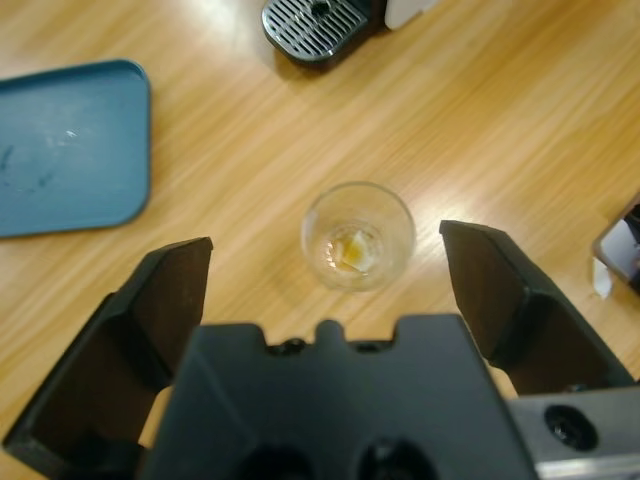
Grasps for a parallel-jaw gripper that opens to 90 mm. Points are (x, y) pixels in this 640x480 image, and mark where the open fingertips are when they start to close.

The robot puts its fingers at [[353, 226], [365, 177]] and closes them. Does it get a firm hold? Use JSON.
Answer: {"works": true}

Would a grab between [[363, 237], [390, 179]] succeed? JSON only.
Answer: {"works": true}

